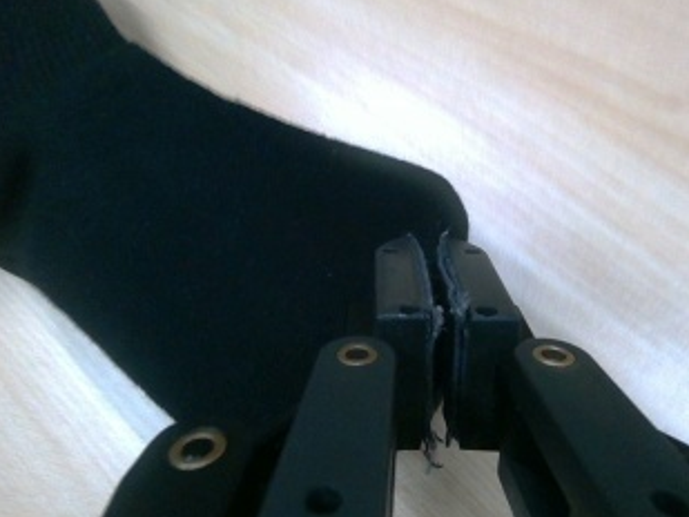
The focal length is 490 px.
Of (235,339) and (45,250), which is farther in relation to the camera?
(45,250)

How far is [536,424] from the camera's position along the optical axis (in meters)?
0.06

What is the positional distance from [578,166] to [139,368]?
167mm

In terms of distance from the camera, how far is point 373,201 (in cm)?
14.7

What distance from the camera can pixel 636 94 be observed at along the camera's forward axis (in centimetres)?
18.1

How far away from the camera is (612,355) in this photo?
0.14 m

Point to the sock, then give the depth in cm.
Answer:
(163, 235), 16.0 cm

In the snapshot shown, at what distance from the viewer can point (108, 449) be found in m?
0.16

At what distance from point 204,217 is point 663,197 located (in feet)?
0.52

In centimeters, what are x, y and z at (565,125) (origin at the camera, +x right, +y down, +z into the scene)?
(8.5, -5.1, 18.1)

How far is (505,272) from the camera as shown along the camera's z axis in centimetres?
16.1

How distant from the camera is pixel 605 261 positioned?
157mm

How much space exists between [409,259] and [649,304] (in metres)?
0.11

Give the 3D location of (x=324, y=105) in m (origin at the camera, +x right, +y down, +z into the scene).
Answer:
(-0.008, -0.063, 0.201)

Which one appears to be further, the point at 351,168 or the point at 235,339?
the point at 351,168

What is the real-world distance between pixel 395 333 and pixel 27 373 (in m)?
0.15

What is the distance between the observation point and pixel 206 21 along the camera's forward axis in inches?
9.09

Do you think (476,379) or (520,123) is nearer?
(476,379)
